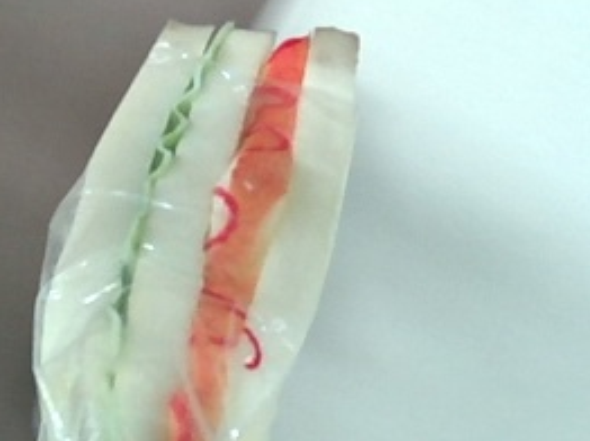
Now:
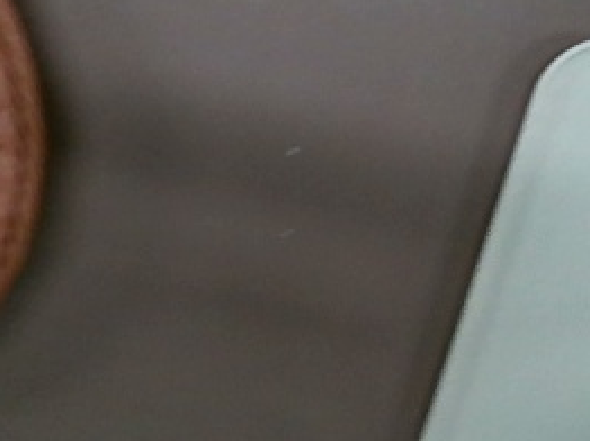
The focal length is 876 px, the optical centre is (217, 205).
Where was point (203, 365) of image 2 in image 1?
out of view
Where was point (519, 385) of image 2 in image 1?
hidden
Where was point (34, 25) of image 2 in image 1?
out of view
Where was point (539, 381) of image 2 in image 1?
hidden
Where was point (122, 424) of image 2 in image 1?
out of view
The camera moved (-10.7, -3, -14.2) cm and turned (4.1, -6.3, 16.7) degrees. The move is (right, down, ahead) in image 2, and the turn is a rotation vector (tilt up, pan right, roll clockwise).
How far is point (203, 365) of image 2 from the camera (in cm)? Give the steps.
Same point in image 1: out of view, so can't triangulate
Depth by eye ≈ 47.4 cm
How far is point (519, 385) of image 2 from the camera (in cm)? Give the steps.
Same point in image 1: hidden, so can't triangulate
Depth by eye ≈ 45.9 cm
